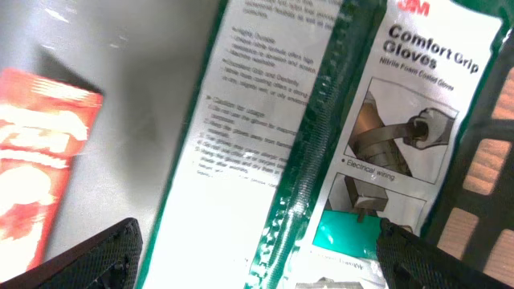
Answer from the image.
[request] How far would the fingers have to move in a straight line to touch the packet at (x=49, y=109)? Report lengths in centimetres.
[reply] Around 11.7 centimetres, I'd say.
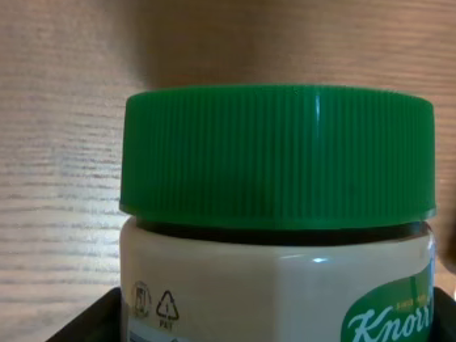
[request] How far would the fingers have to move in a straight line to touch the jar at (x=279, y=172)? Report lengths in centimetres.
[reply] Around 4.5 centimetres, I'd say.
